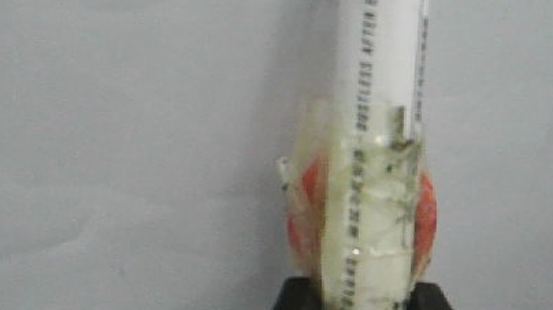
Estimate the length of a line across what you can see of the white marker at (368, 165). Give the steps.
Physical size: about 1.6 cm
Edges: (328, 163), (416, 169)
Size in pixels = sqrt((416 - 328)^2 + (169 - 163)^2) = 88 px
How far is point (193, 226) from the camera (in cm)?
14.2
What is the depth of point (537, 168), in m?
0.177
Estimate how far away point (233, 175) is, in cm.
14.1
